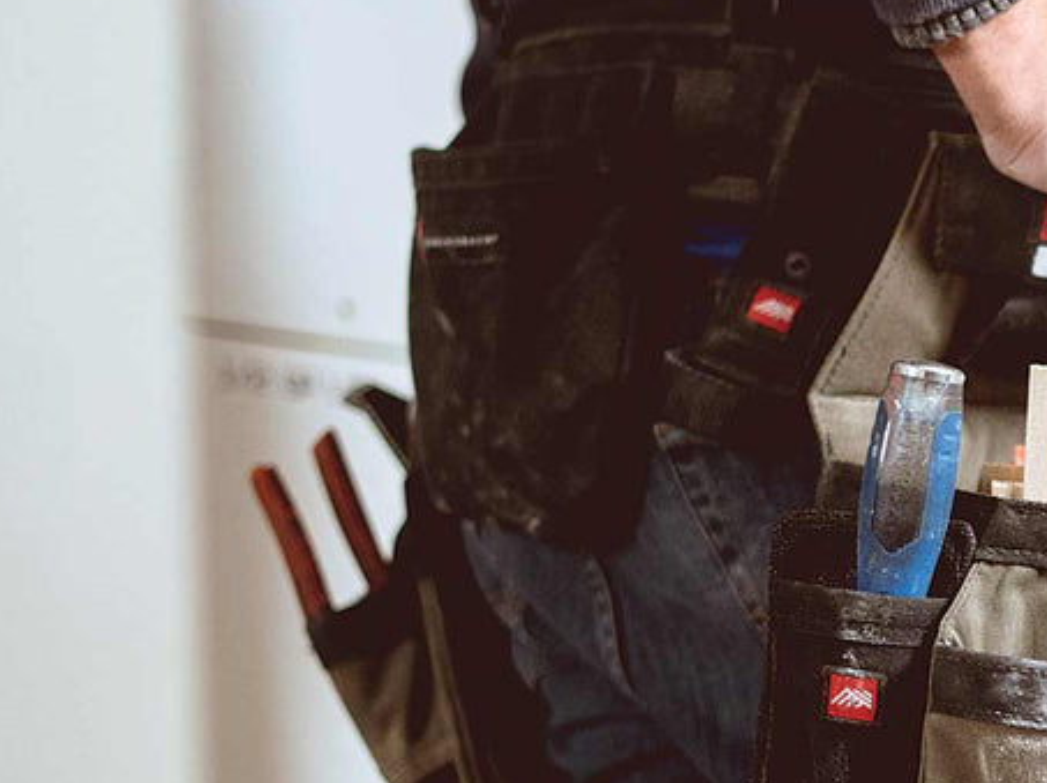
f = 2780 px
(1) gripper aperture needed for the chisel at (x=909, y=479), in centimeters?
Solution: The estimated width of the chisel at (x=909, y=479) is 3.4 centimeters.
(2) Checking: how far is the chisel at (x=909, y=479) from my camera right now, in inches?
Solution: From where the picture was taken, the chisel at (x=909, y=479) is about 42.1 inches away.
